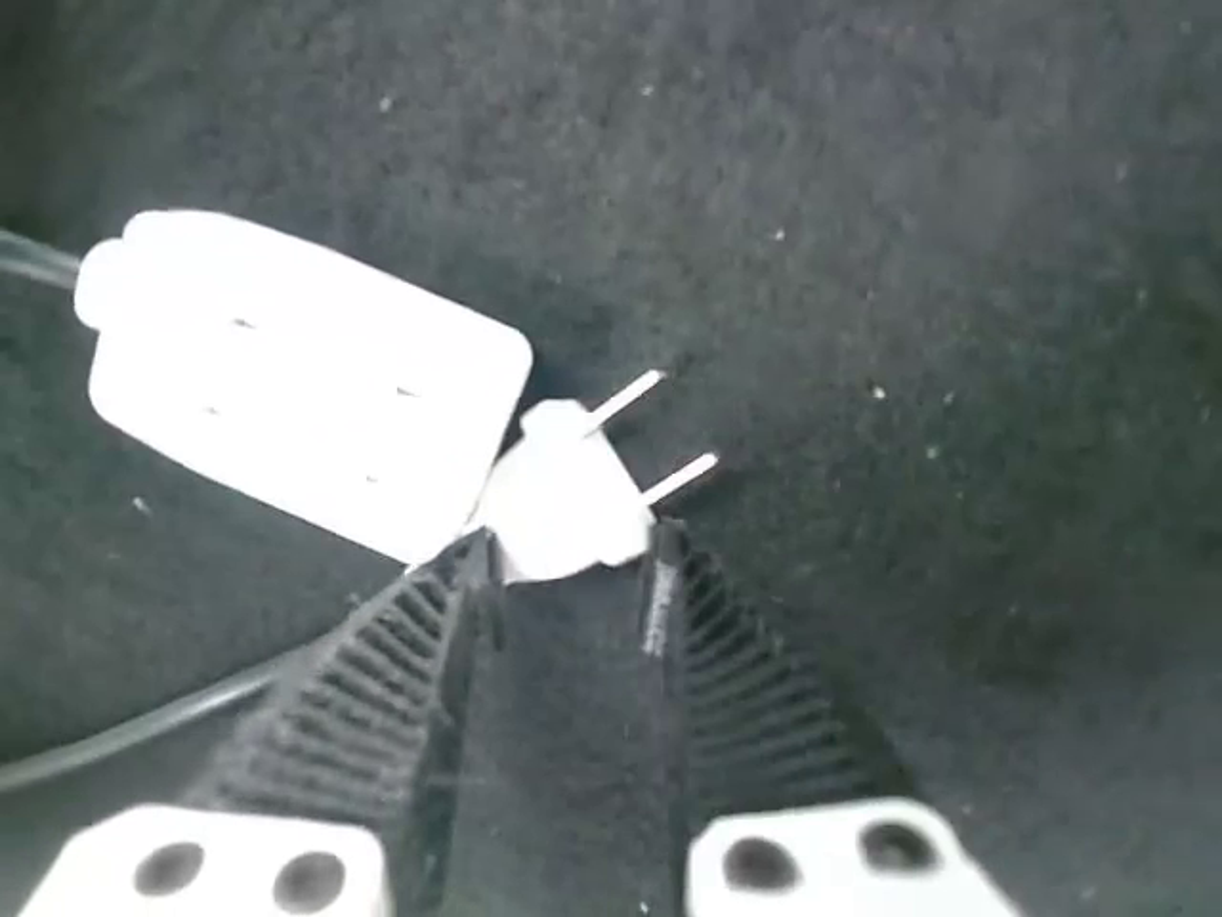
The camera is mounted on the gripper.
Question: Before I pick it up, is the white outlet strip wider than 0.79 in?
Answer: Yes

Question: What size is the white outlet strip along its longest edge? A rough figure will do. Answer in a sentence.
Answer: It measures roughly 2 in.

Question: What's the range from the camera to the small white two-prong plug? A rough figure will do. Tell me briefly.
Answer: 5 in, roughly.

